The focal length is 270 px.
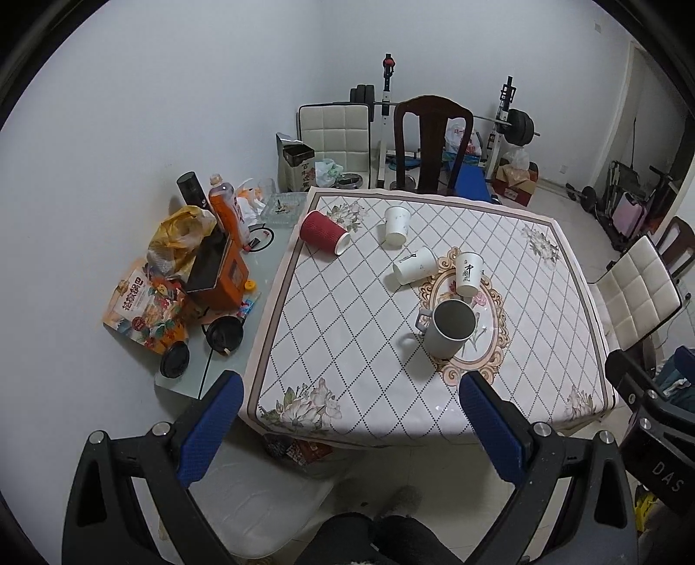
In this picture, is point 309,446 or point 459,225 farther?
point 459,225

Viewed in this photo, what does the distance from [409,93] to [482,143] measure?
0.83 metres

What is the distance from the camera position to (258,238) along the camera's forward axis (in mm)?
722

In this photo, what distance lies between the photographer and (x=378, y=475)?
92.2cm

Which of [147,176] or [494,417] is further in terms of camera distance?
[147,176]

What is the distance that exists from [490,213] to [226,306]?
2.700 ft

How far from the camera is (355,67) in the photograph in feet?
5.28

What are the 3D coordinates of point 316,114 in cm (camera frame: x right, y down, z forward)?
(-18.5, -99.6, 122.9)

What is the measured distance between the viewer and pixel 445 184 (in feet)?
5.89

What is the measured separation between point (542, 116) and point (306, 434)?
297.3 centimetres

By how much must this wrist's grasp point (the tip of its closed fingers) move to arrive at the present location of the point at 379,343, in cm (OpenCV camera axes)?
(6.0, 6.2, 39.7)

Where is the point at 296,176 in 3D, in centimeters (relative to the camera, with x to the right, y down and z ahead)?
(-24.6, -55.5, 114.8)

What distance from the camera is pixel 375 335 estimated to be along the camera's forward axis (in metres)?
0.54

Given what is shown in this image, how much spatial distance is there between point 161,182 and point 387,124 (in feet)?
6.64

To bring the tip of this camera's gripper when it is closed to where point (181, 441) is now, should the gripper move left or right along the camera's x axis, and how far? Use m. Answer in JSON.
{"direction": "left", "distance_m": 0.052}

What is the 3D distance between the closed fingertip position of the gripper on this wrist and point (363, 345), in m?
0.40

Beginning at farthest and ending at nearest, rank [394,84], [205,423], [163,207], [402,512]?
1. [394,84]
2. [402,512]
3. [163,207]
4. [205,423]

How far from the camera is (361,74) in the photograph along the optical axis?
165.7 cm

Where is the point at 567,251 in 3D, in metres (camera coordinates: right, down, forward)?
(0.730, -0.144, 0.660)

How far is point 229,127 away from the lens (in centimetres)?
68.6

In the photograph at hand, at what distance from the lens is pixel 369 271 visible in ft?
2.08

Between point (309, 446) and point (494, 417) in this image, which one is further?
point (309, 446)

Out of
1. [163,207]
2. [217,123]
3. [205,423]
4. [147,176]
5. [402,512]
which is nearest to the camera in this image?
[205,423]

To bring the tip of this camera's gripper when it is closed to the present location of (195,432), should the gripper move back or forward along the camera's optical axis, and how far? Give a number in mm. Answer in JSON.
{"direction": "back", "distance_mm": 62}

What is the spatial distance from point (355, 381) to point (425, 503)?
847mm

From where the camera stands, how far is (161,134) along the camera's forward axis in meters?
0.42

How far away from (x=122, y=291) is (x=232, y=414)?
1.671ft
